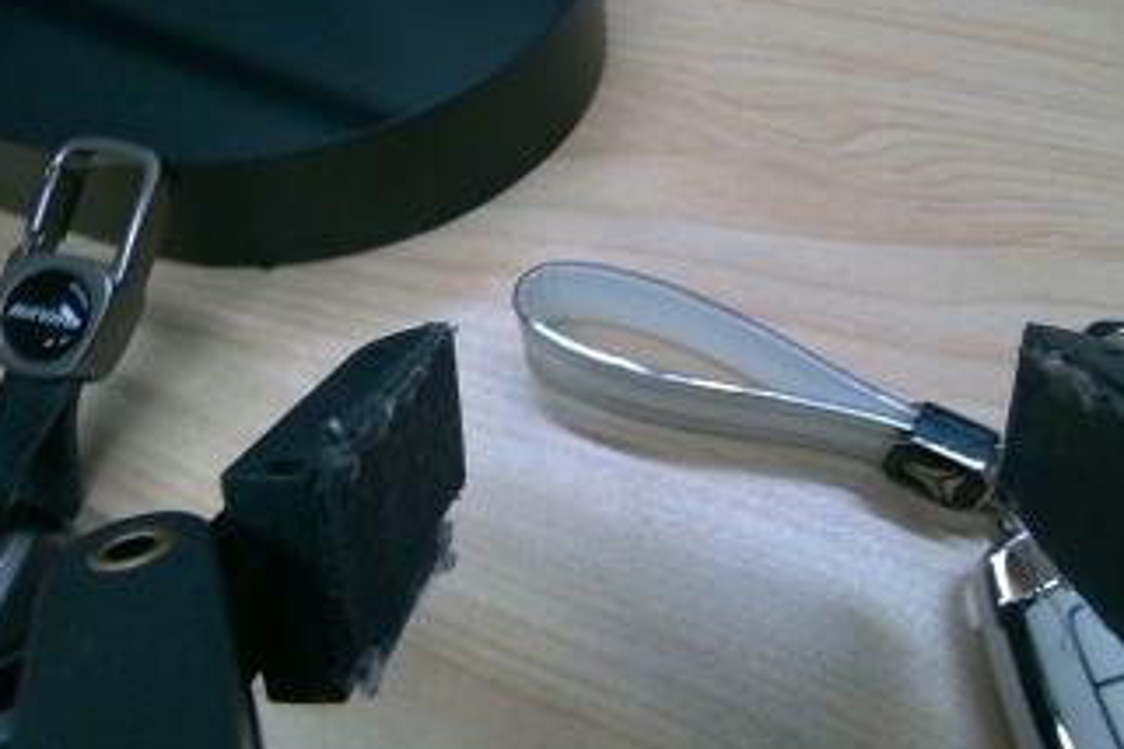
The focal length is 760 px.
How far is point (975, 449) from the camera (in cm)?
12.6
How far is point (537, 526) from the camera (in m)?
0.13
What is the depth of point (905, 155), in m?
0.19
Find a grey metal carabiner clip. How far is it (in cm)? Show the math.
Location: (68, 302)
Opposite edges: (44, 376), (121, 143)
Apparent span = sqrt((121 - 44)**2 + (376 - 143)**2) = 245 px
True span ~ 4.2 cm
Depth = focal length * true span / apparent span = 760 * 4.2 / 245 = 13.0 cm
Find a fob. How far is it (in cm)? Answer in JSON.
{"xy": [1087, 708], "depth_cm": 10.4}
